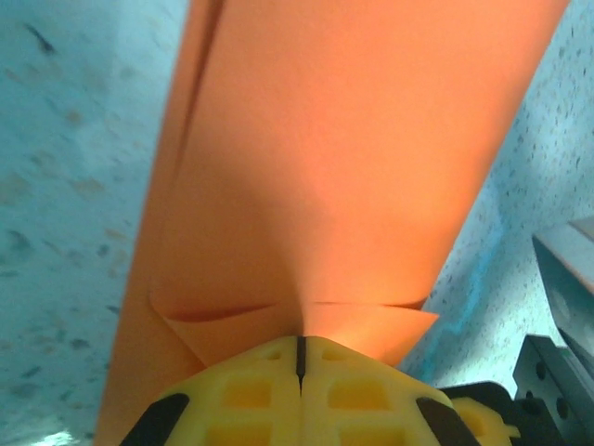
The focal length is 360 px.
Input: Please give distance of the point at 108,338 from the paper @ 325,167.
Output: 5.3 cm
Input: What is the direct line distance between the point at 231,185 and the point at 497,59?
Output: 8.3 cm
Input: The point at 497,59 further away than the point at 557,150?
Output: nope
